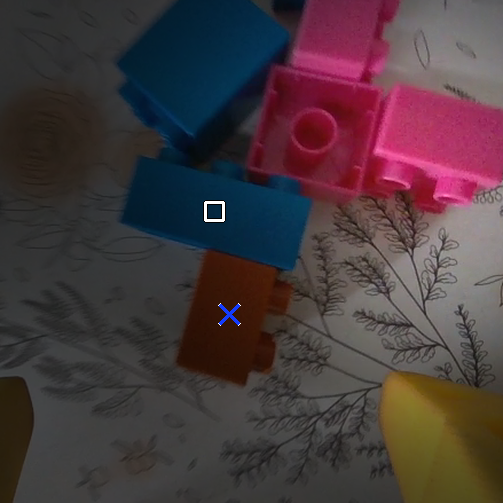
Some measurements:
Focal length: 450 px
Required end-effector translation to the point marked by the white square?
0.1 inches to the right, 1.0 inches up, 1.5 inches forward
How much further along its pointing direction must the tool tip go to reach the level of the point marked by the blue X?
1.0 inches
